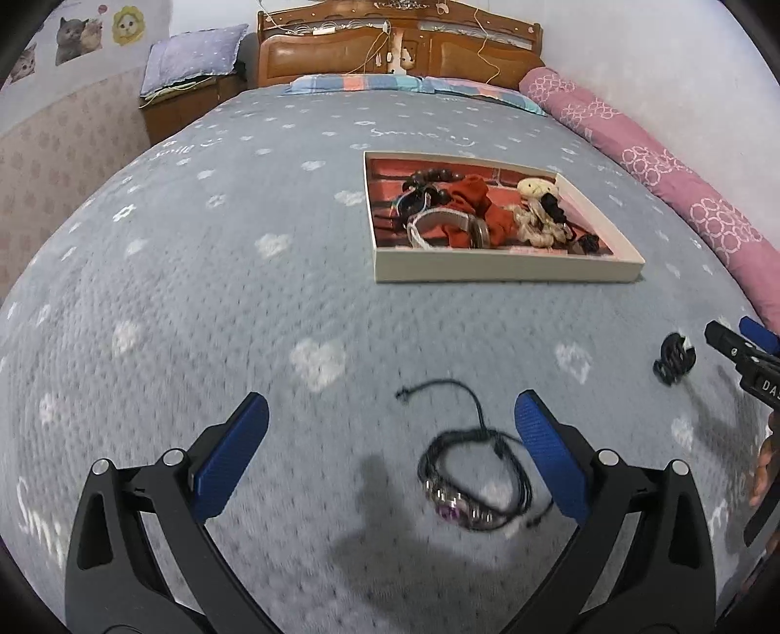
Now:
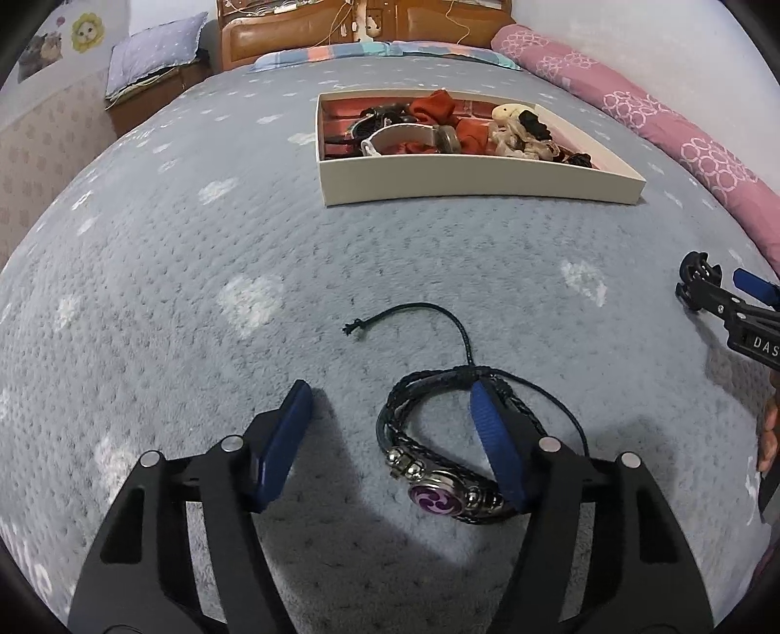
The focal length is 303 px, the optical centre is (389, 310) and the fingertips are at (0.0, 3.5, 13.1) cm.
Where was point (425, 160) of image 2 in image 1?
[461, 256]
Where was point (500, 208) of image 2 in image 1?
[515, 294]
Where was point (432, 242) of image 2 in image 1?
[459, 326]
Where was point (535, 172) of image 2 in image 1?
[547, 264]
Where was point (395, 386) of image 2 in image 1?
[431, 439]
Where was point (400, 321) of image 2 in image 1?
[434, 392]
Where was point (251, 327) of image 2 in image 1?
[321, 385]
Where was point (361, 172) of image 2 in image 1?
[409, 262]
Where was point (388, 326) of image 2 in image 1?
[425, 395]
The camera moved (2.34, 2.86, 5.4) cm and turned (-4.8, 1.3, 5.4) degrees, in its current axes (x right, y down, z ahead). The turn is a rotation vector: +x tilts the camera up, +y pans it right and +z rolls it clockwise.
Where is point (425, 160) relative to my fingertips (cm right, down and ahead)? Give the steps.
Same point in image 1: (461, 256)
Lens distortion: too large to triangulate
Depth ≈ 18.0 cm
Right of the camera ≈ 2.4 cm
Down from the camera ≈ -9.9 cm
From the fingertips = (right, down, depth) − fingertips = (2.4, -9.9, 18.0) − (0.0, 3.5, 13.1) = (2.4, -13.4, 4.9) cm
Would the fingertips close on that exact spot? no
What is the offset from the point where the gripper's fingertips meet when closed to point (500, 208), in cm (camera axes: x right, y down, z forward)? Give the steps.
Same point in image 1: (515, 294)
Lens distortion: too large to triangulate
Depth ≈ 20.1 cm
Right of the camera ≈ 8.1 cm
Down from the camera ≈ -7.4 cm
From the fingertips = (right, down, depth) − fingertips = (8.1, -7.4, 20.1) − (0.0, 3.5, 13.1) = (8.1, -10.9, 7.0) cm
Would the fingertips close on that exact spot? no
